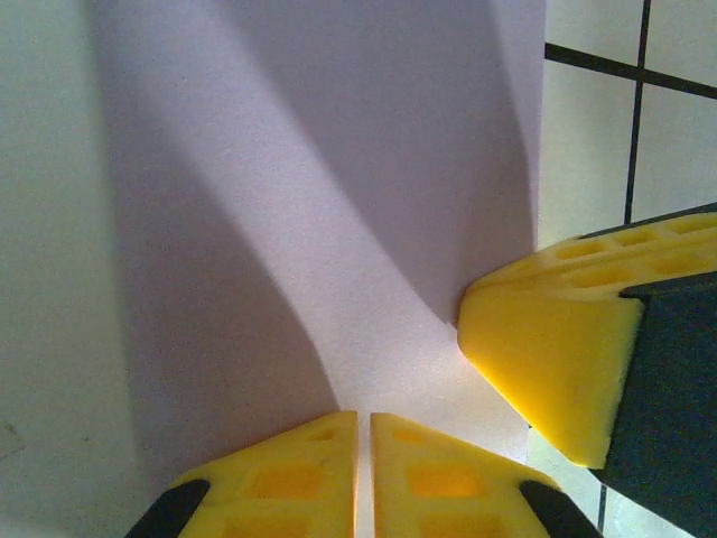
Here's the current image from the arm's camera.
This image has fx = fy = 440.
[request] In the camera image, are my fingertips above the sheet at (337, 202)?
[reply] no
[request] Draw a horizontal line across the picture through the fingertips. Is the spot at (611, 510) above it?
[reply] no
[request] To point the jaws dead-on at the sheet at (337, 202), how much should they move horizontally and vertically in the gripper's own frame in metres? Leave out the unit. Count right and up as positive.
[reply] (-0.005, 0.046)
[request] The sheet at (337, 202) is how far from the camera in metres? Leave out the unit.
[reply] 0.086
